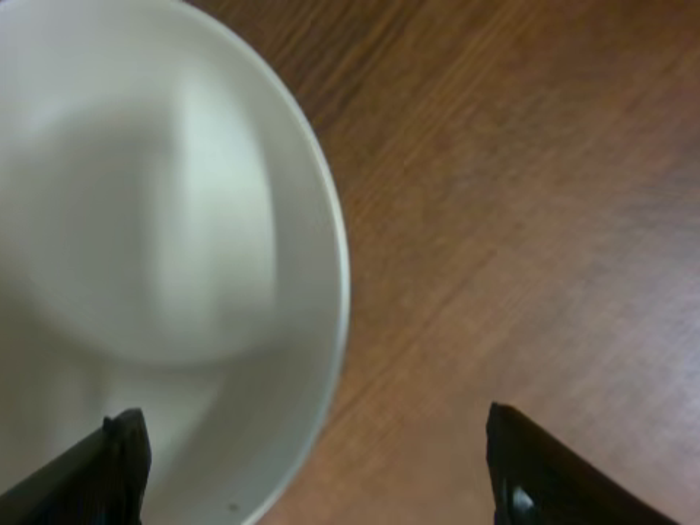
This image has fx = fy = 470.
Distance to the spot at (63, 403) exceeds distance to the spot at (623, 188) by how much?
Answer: 3.6 cm
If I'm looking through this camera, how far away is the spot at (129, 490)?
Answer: 8.3 cm
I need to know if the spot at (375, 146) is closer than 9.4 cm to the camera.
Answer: no
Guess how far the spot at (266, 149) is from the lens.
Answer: 18.8 cm
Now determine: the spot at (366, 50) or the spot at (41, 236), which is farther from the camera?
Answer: the spot at (41, 236)
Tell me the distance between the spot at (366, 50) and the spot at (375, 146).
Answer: 3.7 cm
